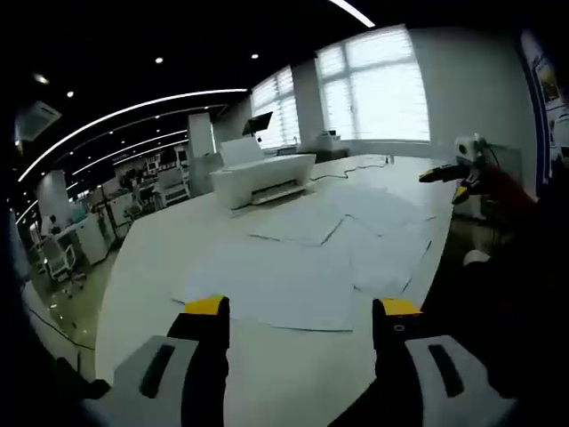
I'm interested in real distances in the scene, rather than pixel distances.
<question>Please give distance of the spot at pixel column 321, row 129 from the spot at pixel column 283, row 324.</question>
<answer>roughly 3.233 m</answer>
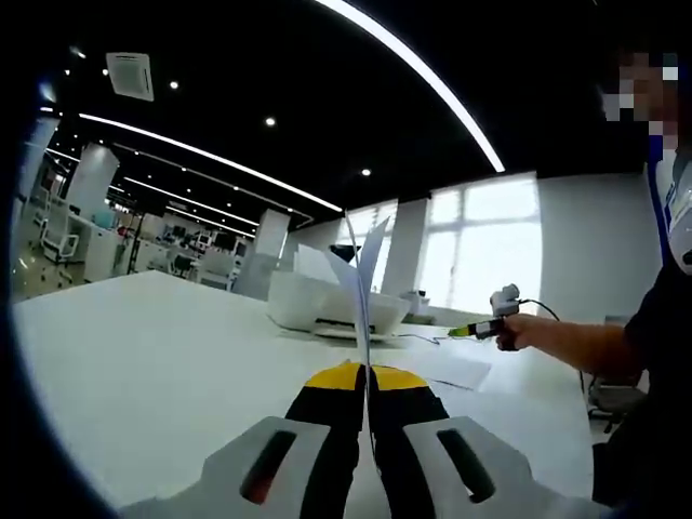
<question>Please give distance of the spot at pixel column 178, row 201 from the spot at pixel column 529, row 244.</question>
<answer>roughly 7.995 m</answer>
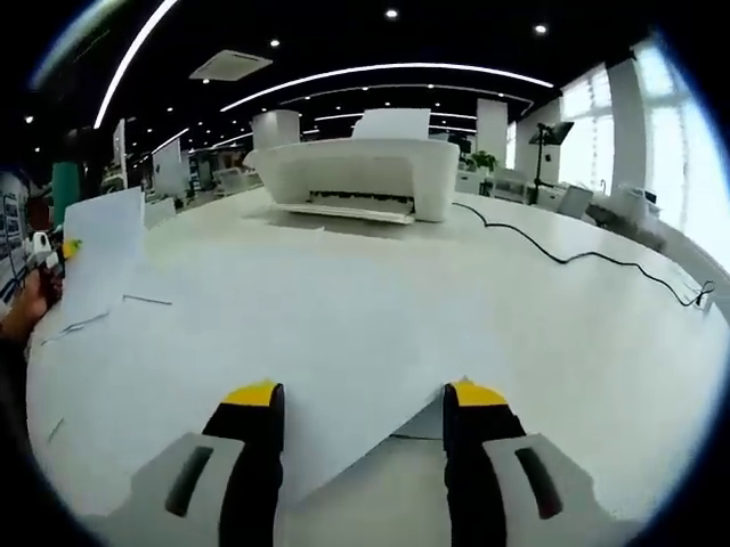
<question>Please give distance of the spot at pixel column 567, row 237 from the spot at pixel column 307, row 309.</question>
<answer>roughly 0.572 m</answer>
